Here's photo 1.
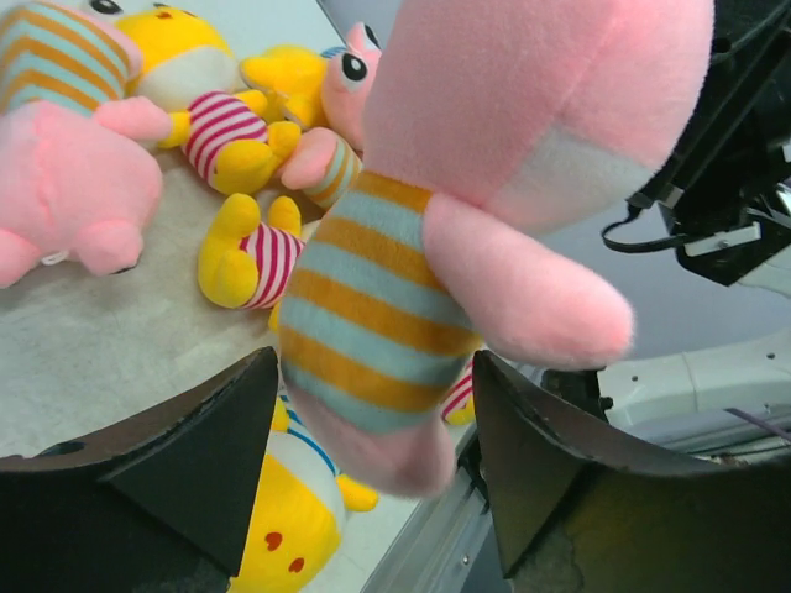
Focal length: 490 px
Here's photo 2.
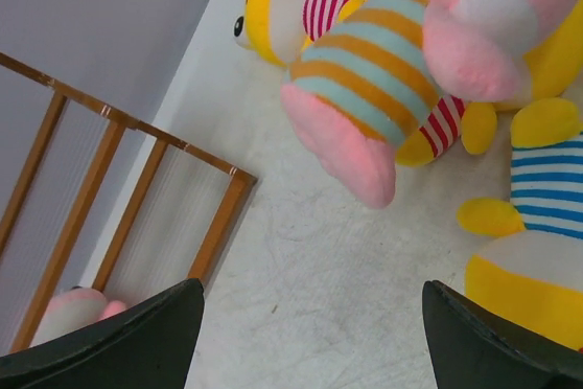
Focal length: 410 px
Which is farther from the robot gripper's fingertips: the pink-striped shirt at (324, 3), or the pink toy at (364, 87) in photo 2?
pink-striped shirt
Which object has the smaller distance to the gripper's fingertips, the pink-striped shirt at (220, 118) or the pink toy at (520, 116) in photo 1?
pink toy
